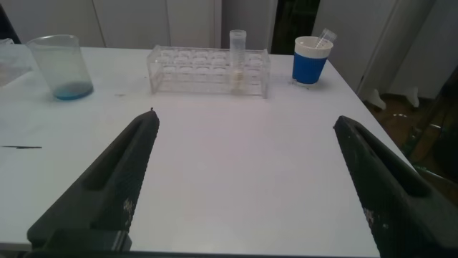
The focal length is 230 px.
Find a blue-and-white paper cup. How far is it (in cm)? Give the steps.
Pixel: (310, 56)
Edges: (311, 83), (314, 36)
Size in the image = sqrt((314 - 311)^2 + (83 - 36)^2) = 47 px
Physical size: about 10.3 cm
Depth = focal length * physical size / size in the image = 230 * 10.3 / 47 = 50.4 cm
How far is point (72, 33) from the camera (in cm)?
130.9
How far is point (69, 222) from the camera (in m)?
0.064
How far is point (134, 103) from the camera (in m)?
0.450
